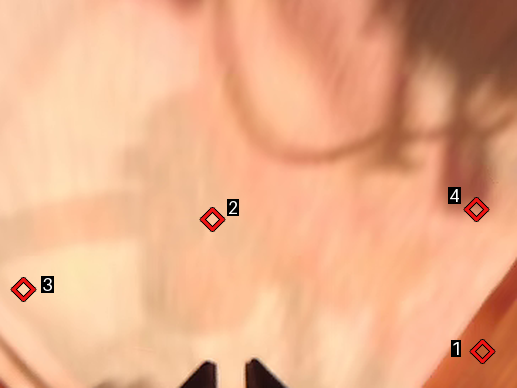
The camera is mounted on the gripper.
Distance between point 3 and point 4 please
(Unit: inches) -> 6.2 in
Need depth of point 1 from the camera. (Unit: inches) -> 9.0 in
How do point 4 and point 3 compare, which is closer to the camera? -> point 3
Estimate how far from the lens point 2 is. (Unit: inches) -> 7.7 in
